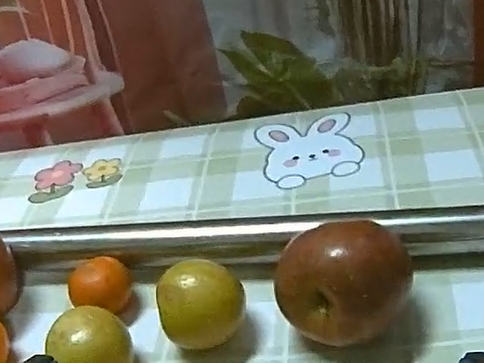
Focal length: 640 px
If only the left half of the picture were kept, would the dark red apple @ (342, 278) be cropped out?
Yes
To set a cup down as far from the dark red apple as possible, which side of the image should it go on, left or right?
Left
